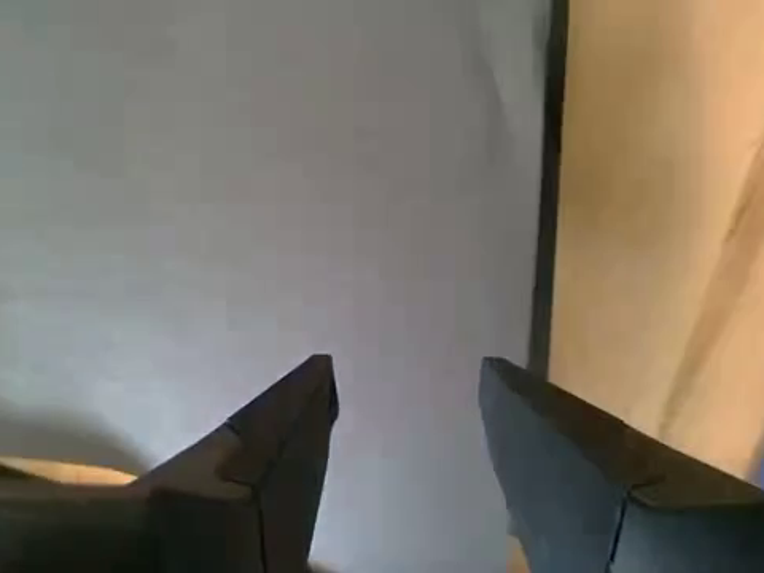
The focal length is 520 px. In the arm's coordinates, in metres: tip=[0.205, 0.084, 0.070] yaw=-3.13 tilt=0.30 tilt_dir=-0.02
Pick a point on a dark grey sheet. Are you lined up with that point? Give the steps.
Dark grey sheet: at (196, 207)
Spot straight below the gripper: (455, 272)
Gap right in the image ≈ -0.102 m
Gap up in the image ≈ 0.018 m
Image right, in the arm's axes = (cos(yaw), sin(yaw)) = (cos(-3.13), sin(-3.13)) = (-1.000, -0.012)
Image up, in the arm's axes = (-sin(yaw), cos(yaw)) = (0.012, -1.000)
Move = gap right × image right + gap up × image up = -0.102 × (-1.000, -0.012) + 0.018 × (0.012, -1.000) = (0.102, -0.017) m
Goal = tip + move = (0.205, 0.084) + (0.102, -0.017) = (0.307, 0.067) m
Length of the move = √(0.102² + (-0.017)²) = 0.103 m
Lined up (within 0.02 m)? 0.103 ≥ 0.02, so no
